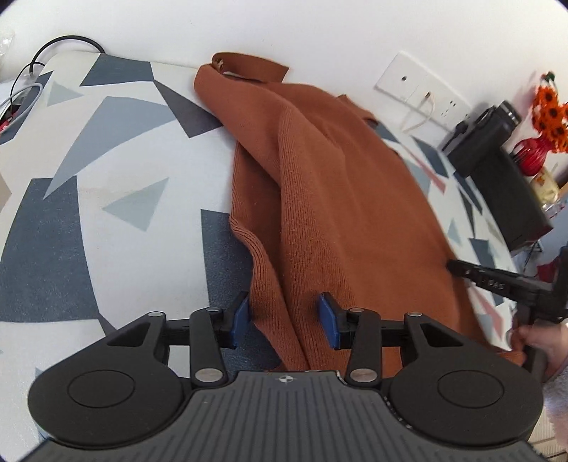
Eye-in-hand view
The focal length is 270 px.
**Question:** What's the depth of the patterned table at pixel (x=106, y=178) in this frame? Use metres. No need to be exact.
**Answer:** The camera is 0.19 metres from the patterned table at pixel (x=106, y=178).

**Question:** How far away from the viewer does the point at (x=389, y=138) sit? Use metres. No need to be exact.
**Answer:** Roughly 0.46 metres.

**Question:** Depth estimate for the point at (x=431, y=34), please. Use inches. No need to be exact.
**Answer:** The camera is 13 inches from the point at (x=431, y=34).

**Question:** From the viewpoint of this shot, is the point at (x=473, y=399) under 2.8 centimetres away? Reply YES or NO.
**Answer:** NO

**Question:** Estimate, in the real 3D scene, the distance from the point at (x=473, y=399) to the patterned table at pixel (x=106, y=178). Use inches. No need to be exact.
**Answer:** Just about 10 inches.

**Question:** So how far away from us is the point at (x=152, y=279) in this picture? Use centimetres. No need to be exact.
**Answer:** Estimated at 17 centimetres.

